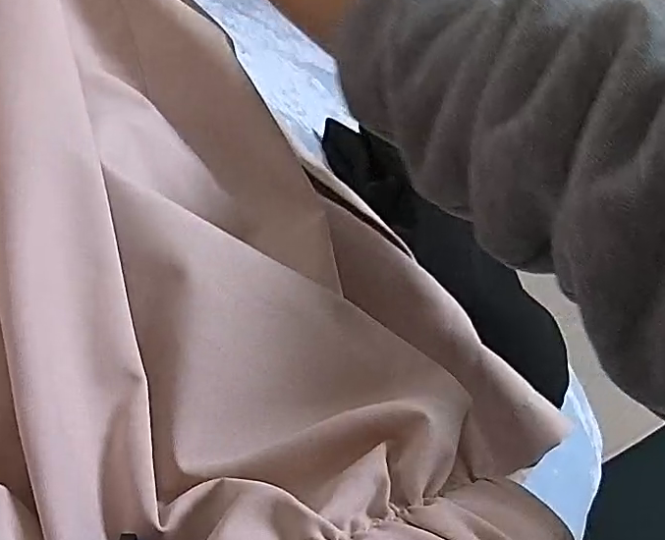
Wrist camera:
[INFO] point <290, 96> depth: 585 millimeters.
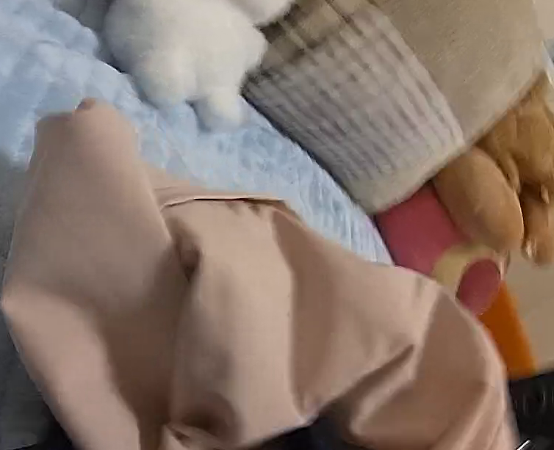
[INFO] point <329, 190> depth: 448 millimeters.
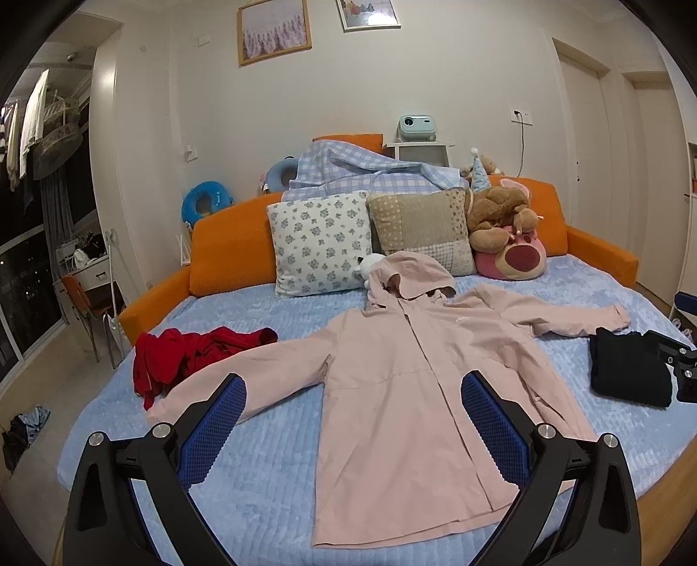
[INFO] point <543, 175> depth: 1181 millimeters.
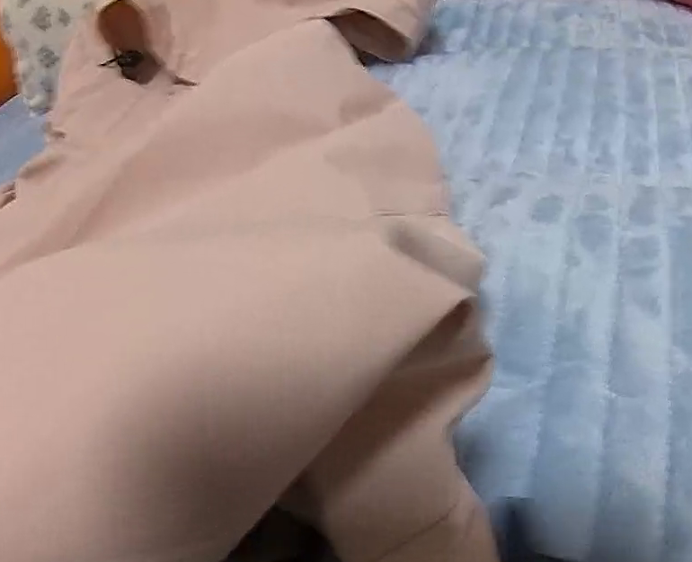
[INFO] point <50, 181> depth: 351 millimeters.
